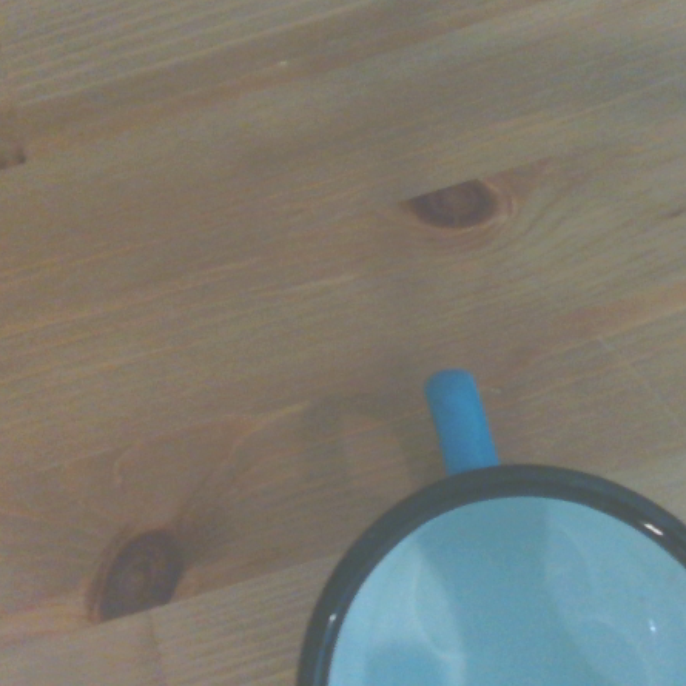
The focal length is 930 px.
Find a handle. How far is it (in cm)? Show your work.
Pixel: (458, 415)
Edge pixels: (436, 427), (485, 413)
Apparent size = sqrt((485 - 436)**2 + (427 - 413)**2) = 51 px
Physical size ~ 1.2 cm
Depth = focal length * physical size / apparent size = 930 * 1.2 / 51 = 21.9 cm
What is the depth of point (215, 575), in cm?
26.0
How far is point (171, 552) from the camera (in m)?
0.263
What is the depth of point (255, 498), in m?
0.263
